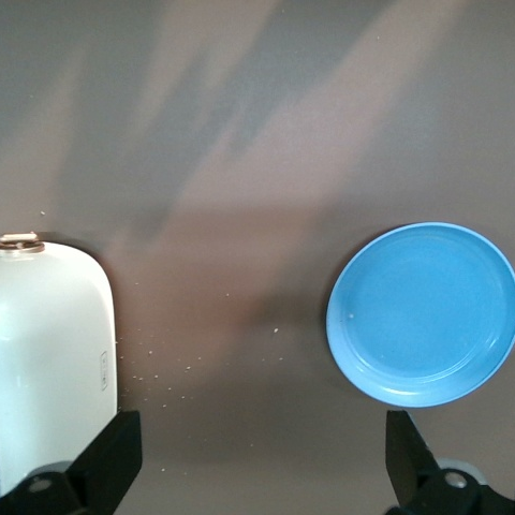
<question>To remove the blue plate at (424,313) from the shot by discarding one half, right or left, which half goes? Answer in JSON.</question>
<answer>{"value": "right"}</answer>
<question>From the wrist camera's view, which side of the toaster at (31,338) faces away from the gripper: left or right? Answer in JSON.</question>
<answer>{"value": "left"}</answer>
